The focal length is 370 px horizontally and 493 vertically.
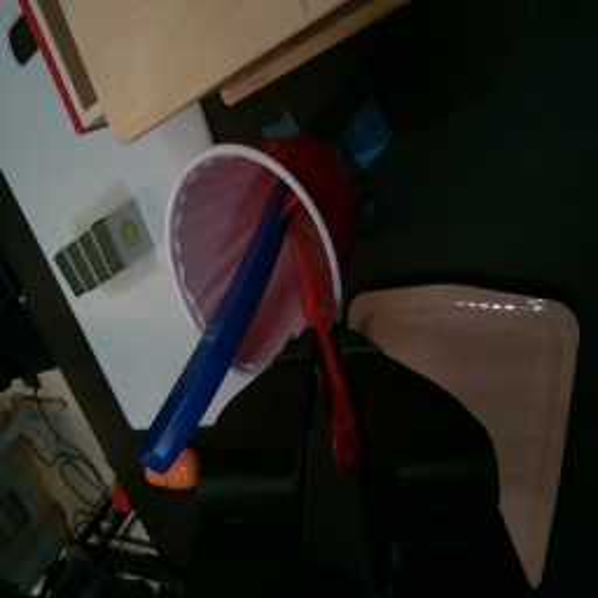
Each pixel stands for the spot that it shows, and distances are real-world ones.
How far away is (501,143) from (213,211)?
170 mm

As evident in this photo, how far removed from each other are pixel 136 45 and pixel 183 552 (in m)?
0.57

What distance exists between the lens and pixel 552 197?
21.4 centimetres

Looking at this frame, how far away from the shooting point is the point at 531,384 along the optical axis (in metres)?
0.26

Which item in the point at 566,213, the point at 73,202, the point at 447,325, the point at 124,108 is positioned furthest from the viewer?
the point at 73,202

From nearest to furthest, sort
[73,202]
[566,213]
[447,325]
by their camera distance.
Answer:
1. [566,213]
2. [447,325]
3. [73,202]

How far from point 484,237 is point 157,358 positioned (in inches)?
13.36

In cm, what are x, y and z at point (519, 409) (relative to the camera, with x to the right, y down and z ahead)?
(16.1, 6.1, 26.6)

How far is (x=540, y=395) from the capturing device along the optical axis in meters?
0.26

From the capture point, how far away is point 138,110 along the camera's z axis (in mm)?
175

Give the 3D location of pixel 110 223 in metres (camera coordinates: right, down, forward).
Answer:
(-0.167, -0.050, 0.319)

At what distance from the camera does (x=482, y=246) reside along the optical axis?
239mm

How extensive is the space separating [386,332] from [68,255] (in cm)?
29.2

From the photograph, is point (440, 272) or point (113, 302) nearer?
point (440, 272)

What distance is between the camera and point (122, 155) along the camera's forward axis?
322 mm

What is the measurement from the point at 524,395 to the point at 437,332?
70 millimetres

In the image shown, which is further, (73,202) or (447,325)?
(73,202)

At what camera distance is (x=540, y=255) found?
0.749 feet

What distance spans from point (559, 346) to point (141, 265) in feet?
1.17

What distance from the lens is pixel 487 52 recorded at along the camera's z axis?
20.1 centimetres

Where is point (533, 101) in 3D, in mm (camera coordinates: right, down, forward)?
(129, -83, 201)

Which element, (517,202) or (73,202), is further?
(73,202)

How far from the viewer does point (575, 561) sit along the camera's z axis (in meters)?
0.30
